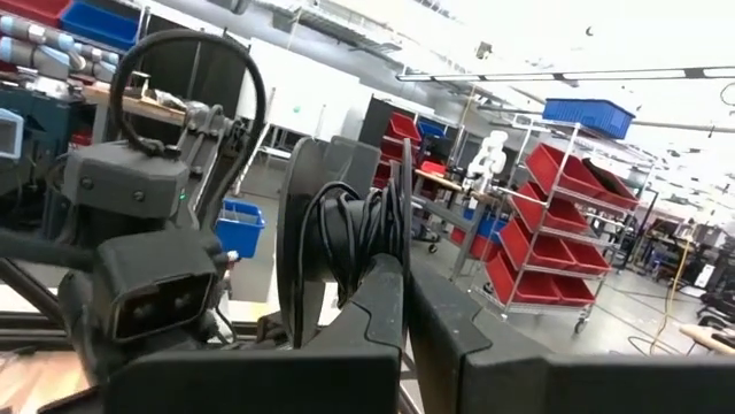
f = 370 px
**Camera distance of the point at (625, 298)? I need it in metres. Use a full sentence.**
The z-distance from the camera to the point at (625, 298) is 4.999 metres.

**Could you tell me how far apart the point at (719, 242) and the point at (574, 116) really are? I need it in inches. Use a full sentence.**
In the real scene, the point at (719, 242) and the point at (574, 116) are separated by 138.0 inches, point to point.

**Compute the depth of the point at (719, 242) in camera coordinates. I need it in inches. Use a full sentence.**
The point at (719, 242) has a depth from the camera of 180.1 inches.

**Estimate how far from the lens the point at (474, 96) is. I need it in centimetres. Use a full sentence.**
The point at (474, 96) lies at roughly 559.3 centimetres from the camera.

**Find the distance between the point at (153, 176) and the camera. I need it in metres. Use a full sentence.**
From the viewpoint of this photo, the point at (153, 176) is 0.211 metres away.

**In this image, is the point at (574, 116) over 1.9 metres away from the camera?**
yes

